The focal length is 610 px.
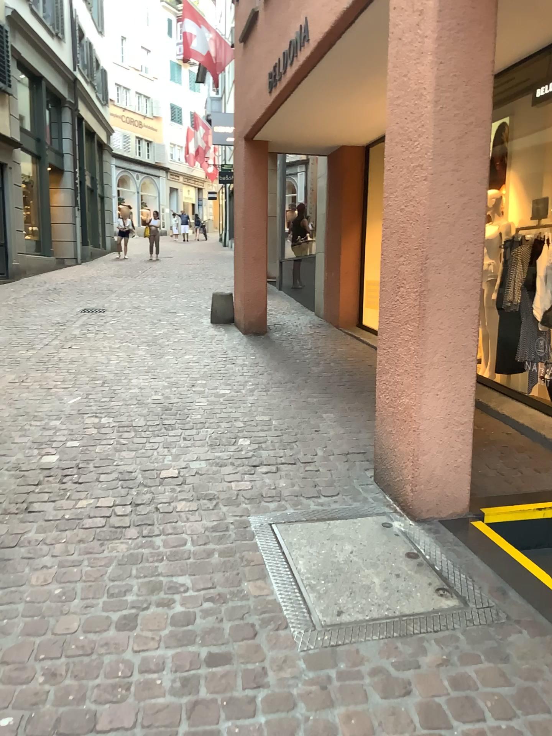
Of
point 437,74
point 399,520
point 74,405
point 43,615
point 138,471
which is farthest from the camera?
point 74,405

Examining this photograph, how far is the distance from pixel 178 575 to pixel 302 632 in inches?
22.6

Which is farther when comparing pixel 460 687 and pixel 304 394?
pixel 304 394

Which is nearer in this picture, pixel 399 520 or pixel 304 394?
pixel 399 520

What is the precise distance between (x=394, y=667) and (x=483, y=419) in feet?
8.85

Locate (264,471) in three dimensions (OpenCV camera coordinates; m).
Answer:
(-0.06, 0.61, 3.37)

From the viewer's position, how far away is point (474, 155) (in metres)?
2.66

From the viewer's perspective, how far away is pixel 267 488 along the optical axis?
124 inches

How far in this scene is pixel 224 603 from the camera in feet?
7.19

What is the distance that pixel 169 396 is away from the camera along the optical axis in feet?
15.4

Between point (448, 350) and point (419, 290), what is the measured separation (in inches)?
11.9

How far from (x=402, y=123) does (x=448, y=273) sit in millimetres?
696

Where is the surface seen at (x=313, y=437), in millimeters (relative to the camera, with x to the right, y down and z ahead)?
(244, 487, 3873)

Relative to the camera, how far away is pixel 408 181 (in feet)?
8.97

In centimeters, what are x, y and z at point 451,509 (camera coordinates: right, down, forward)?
(83, 70, 288)

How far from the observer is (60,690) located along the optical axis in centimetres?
177

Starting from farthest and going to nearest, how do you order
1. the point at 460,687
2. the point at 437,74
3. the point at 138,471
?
the point at 138,471, the point at 437,74, the point at 460,687

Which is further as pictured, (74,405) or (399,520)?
(74,405)

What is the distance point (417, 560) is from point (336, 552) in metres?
0.33

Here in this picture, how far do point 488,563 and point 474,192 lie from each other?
1.57 metres

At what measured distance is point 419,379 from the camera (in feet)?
9.22

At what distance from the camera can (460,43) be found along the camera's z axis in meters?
2.57

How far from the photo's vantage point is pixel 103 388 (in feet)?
16.1
